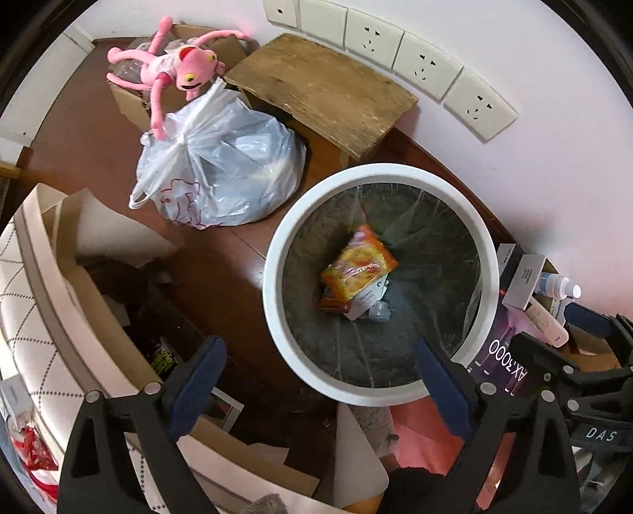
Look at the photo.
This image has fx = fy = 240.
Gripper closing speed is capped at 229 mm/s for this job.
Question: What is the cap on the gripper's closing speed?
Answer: The gripper's closing speed is capped at 229 mm/s.

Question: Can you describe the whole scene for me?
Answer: The camera looks down at a cluttered corner with a brown floor, where a round bin with a white rim sits near a small wooden stool and a tied white plastic bag. A pink plush toy lies by a cardboard box, and a row of outlets runs along the pale wall. Boxes and a bottle are crowded on the right, and dark gripper parts show along the bottom.

Question: What's farther from the viewpoint: the trash bin located at column 273, row 316 or the snack bag located at column 358, row 267?
Answer: The snack bag

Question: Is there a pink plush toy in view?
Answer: Yes, there is.

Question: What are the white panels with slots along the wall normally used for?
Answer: They are power outlets, used for plugging in electrical devices.

